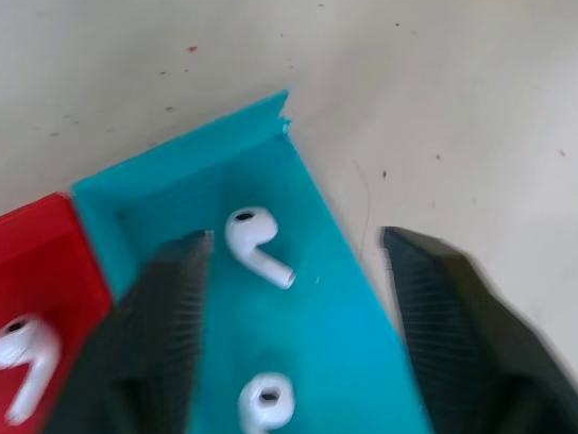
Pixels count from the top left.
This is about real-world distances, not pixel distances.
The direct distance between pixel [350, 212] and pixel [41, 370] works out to 12.4 centimetres.
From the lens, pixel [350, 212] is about 17.4 centimetres away.
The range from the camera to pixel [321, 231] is 16.3 centimetres.
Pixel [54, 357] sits 13.9 centimetres from the camera.
